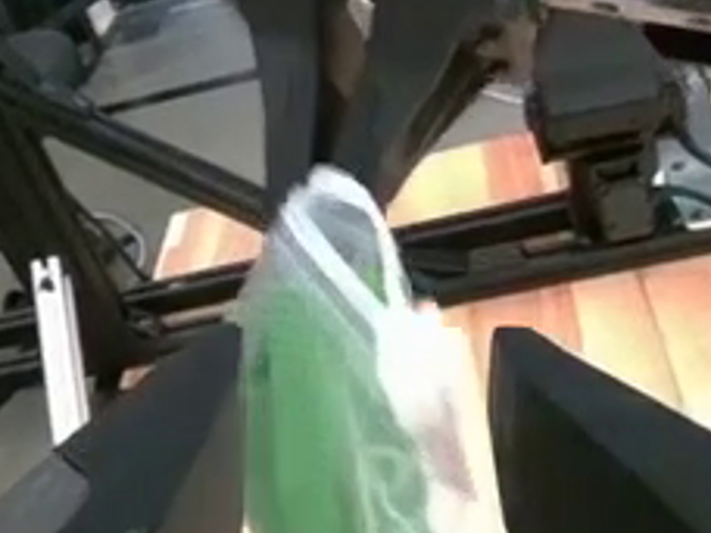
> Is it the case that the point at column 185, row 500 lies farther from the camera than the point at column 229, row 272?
nope
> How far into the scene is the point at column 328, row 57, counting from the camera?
around 8.7 inches
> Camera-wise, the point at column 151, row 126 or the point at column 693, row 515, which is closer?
the point at column 693, row 515
